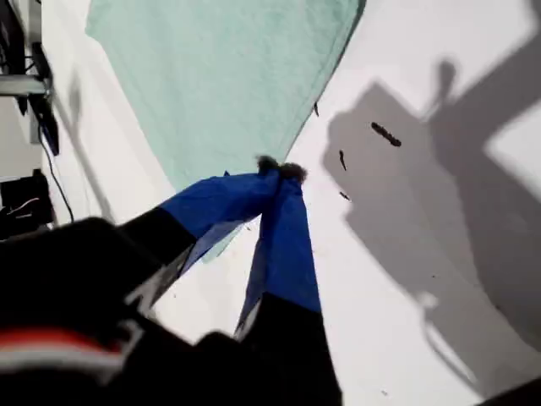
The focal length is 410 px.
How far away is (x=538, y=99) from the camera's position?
0.126 m
